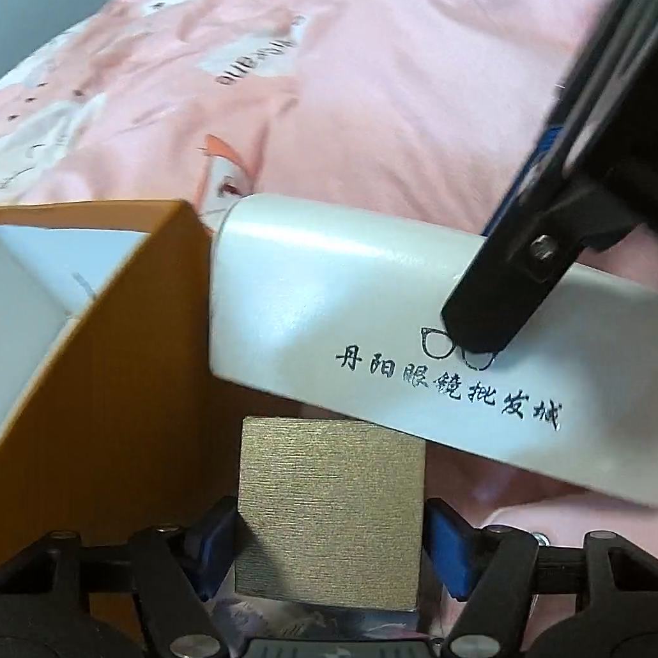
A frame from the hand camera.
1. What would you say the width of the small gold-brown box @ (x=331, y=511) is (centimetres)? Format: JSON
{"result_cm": 5.5}
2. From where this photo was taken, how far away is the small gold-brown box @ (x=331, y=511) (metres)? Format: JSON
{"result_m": 0.137}
